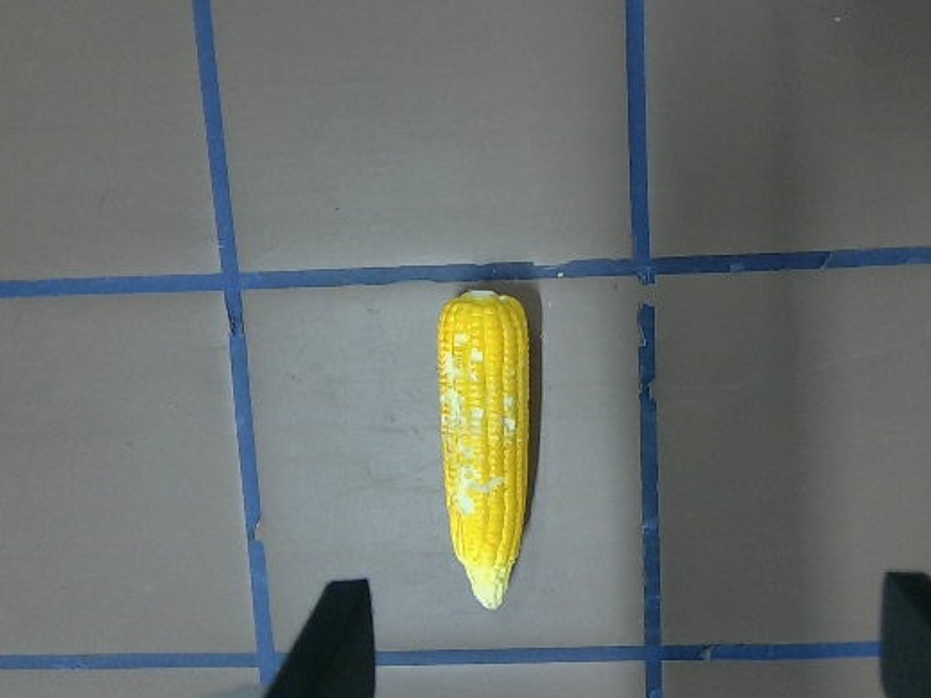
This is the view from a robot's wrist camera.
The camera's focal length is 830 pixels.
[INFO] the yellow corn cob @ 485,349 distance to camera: 43.4 cm
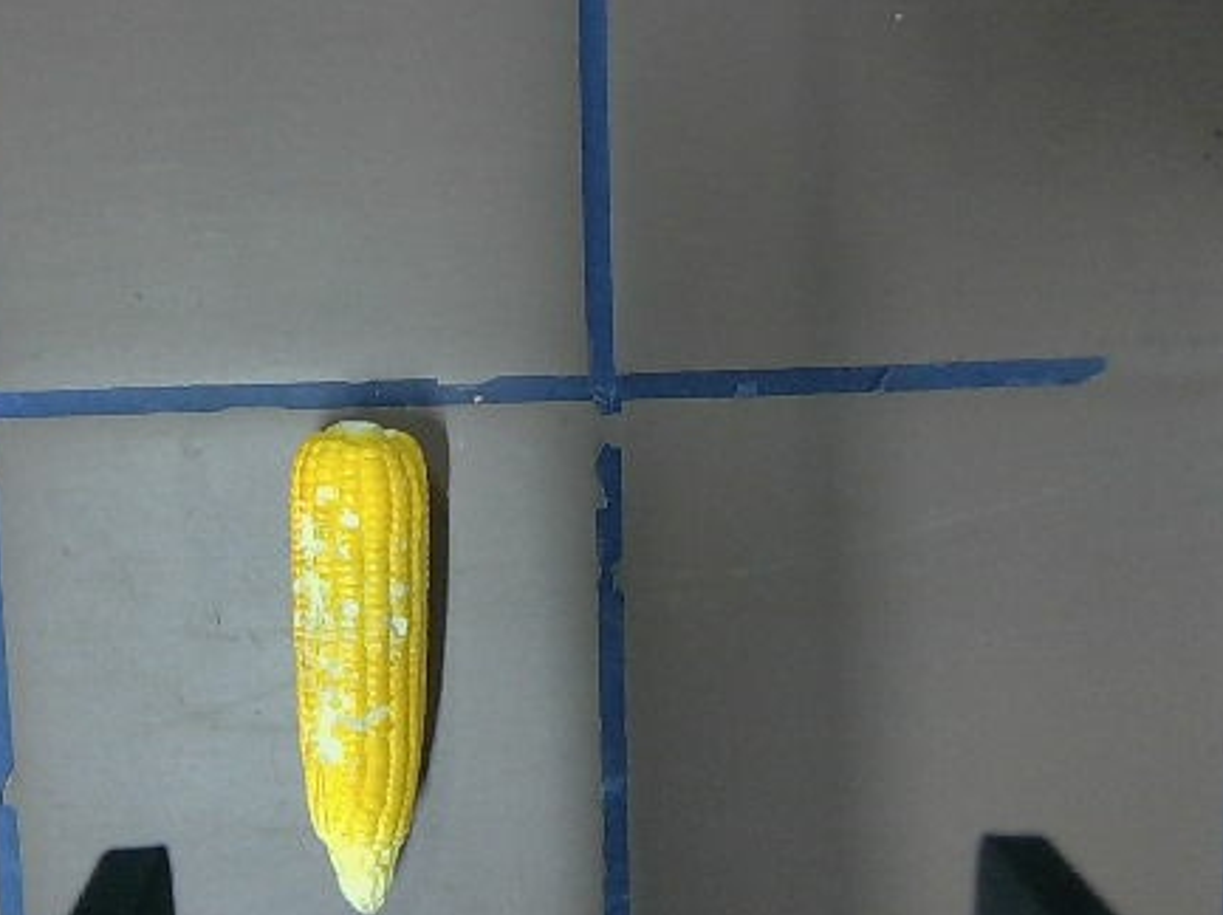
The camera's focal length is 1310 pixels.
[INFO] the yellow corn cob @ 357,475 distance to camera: 44.9 cm
